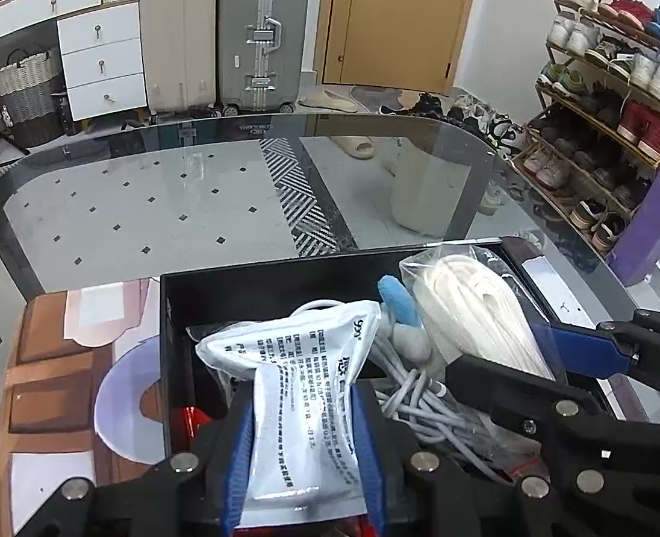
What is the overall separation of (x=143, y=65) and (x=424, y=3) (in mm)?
1577

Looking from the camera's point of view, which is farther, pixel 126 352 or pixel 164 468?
pixel 126 352

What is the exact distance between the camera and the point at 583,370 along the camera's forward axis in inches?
4.73

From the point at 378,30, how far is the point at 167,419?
2238 millimetres

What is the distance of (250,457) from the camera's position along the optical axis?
0.310 ft

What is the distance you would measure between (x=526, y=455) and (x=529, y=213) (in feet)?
1.280

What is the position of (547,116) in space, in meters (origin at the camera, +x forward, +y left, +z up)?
(1.382, -1.001, 0.708)

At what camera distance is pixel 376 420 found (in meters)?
0.096

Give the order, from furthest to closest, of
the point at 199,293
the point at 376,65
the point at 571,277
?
the point at 376,65
the point at 571,277
the point at 199,293

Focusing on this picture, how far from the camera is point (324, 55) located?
1835 mm

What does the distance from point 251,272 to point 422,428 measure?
9.4 centimetres

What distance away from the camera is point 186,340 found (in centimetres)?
15.6

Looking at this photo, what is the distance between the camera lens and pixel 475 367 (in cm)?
11.3

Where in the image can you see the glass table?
[188,209]

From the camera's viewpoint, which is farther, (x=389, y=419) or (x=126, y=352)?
(x=126, y=352)

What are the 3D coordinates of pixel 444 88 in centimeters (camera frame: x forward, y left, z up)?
(218.7, -77.1, 120.3)

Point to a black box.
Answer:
(182,354)

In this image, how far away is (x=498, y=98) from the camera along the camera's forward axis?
73.22 inches

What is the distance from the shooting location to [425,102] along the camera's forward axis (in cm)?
166.3

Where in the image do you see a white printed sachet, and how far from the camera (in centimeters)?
[302, 408], 11.4 centimeters
